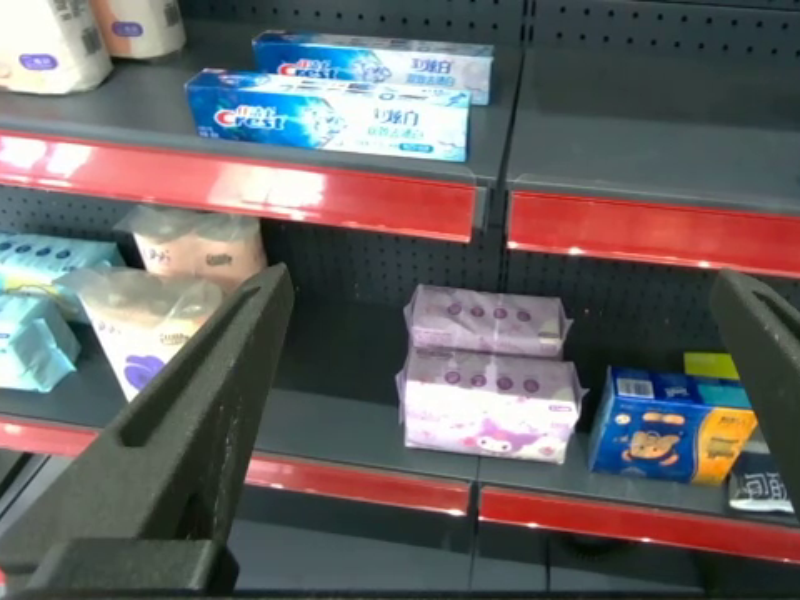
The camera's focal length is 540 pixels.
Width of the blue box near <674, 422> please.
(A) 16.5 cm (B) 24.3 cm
A

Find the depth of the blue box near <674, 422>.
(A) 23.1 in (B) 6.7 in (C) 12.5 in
A

